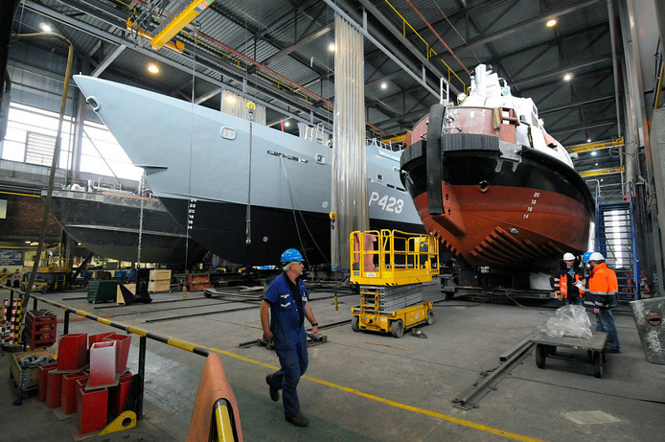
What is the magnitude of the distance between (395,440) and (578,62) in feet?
57.3

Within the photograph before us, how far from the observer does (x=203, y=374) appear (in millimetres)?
1362

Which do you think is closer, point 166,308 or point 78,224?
point 166,308

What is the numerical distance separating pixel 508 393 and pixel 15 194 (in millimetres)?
21255

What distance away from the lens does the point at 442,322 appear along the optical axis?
622 centimetres

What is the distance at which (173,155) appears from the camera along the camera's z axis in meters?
8.61

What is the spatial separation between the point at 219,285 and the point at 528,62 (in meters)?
16.6

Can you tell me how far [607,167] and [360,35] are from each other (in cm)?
2661

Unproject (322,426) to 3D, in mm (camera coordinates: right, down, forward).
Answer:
(-76, 1551, 2502)

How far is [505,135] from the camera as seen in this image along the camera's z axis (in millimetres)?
6449

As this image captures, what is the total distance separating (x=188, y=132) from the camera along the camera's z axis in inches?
339

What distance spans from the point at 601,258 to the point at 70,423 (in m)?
5.89

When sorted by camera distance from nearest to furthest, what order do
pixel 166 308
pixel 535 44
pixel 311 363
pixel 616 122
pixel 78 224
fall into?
1. pixel 311 363
2. pixel 166 308
3. pixel 78 224
4. pixel 535 44
5. pixel 616 122

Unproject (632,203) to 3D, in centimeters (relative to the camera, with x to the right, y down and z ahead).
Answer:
(741, -43, 816)

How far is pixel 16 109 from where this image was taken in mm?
16484

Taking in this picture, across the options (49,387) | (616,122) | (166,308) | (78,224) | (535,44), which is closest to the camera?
(49,387)

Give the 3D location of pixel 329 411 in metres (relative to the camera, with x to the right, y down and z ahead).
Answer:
(-0.03, 1.58, 2.73)

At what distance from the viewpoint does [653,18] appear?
396cm

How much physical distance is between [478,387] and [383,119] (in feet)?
67.4

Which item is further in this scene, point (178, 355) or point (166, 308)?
point (166, 308)

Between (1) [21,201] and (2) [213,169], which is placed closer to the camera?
(2) [213,169]

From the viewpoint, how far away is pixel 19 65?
53.4 feet

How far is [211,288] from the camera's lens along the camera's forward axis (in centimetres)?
1197
